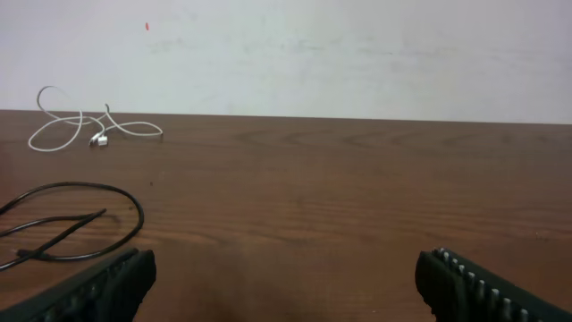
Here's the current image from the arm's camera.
A string stretched from pixel (441,97) to pixel (363,104) would measure 17.1 centimeters.
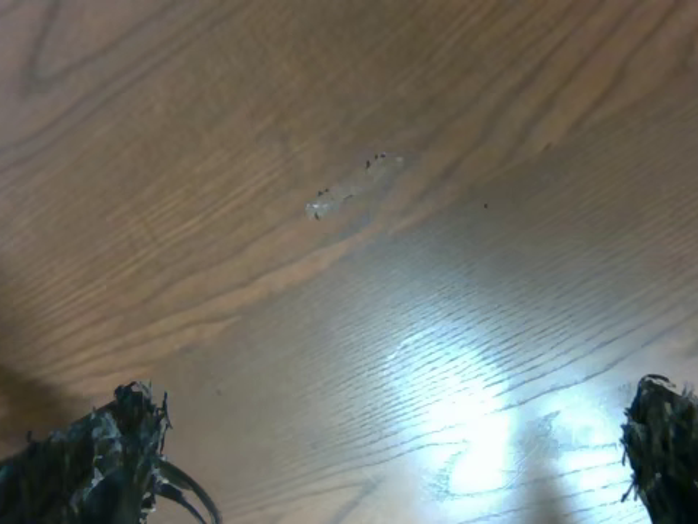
A string stretched from pixel (483,499) to pixel (386,502) would measure 8.4 centimeters.
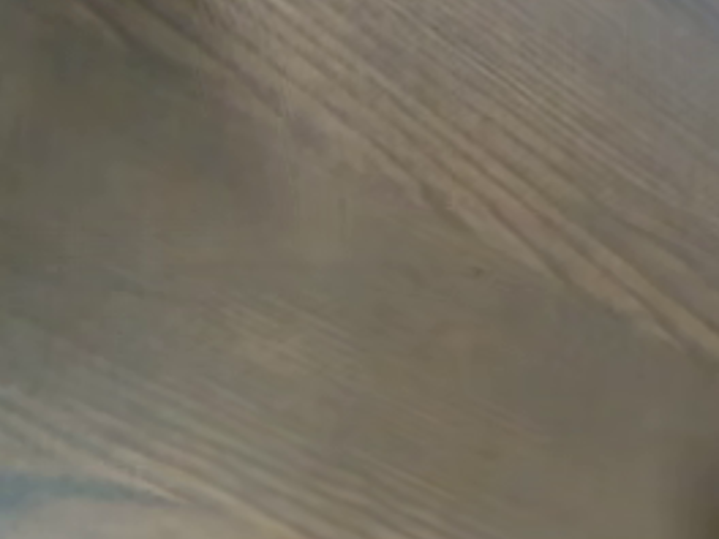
A string stretched from pixel (439,115) to pixel (309,74) would measure 7.9 centimeters.
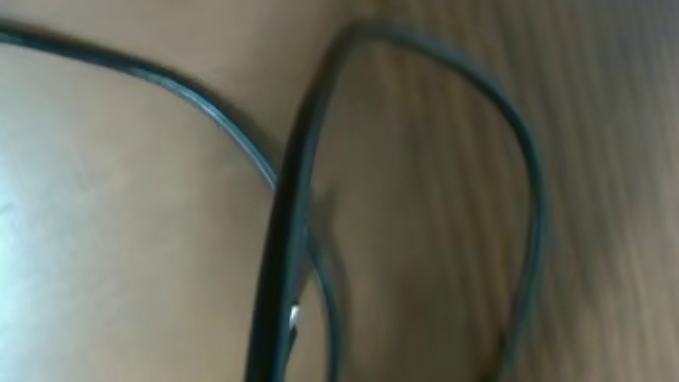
A string stretched from pixel (530,381) to pixel (662,219) would measure 8.2 centimeters.
